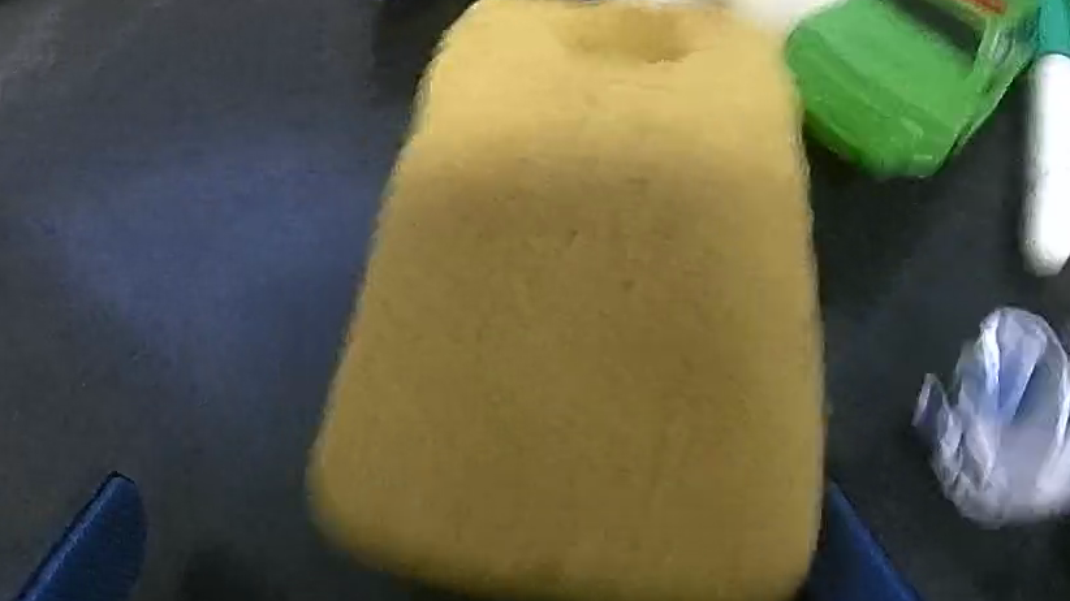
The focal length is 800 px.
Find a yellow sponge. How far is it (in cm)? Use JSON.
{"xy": [579, 377], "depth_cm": 10.0}
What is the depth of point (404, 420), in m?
0.100
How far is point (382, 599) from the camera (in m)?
0.116
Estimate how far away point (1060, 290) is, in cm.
12.6
